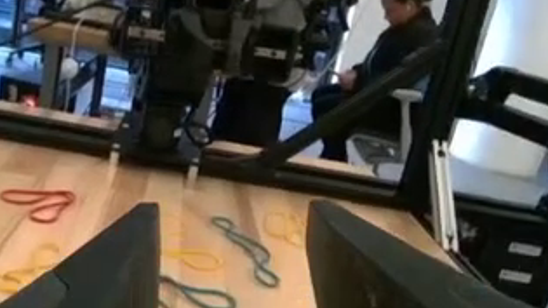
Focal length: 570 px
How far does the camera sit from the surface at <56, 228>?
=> I'd say 0.524 metres.
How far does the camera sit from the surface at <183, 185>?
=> I'd say 0.715 metres.
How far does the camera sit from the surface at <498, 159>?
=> I'd say 3.967 metres.
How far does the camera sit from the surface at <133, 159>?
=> I'd say 0.755 metres.
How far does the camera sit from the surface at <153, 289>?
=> I'd say 0.094 metres.
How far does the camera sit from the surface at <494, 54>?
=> I'd say 4.164 metres.
